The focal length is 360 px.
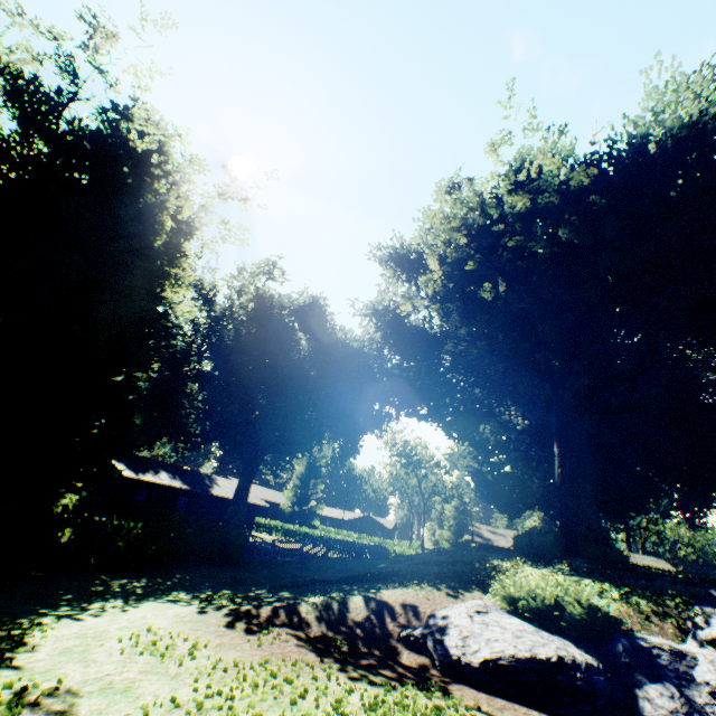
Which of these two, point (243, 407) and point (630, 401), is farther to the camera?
point (243, 407)

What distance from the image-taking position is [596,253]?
19953 millimetres

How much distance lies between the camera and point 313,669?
21.9 feet

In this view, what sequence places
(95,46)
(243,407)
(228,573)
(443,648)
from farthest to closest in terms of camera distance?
(243,407) → (228,573) → (95,46) → (443,648)

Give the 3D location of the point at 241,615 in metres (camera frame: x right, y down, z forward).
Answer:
(-2.84, 6.27, 8.70)

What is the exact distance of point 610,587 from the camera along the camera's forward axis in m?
11.1

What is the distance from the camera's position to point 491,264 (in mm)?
23281

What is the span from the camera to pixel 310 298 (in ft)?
125

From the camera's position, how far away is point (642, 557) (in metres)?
42.3

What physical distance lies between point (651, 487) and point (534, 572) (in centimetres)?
3468

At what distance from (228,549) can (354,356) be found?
20.6m

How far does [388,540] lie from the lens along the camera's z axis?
228 ft

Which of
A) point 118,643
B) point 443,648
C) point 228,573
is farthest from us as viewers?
point 228,573

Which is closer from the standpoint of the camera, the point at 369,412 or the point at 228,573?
the point at 228,573

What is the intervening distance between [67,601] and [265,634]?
5.77 metres

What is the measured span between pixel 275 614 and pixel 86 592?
21.6 feet

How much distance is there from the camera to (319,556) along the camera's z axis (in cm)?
2677

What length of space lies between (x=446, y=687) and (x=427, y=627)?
1921mm

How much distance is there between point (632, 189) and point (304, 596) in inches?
1012

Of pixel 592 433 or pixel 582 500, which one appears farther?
pixel 592 433

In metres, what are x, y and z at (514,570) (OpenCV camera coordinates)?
(5.92, 8.04, 13.58)

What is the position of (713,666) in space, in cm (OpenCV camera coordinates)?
(778, 675, 784)

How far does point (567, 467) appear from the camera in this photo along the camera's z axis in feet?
80.7
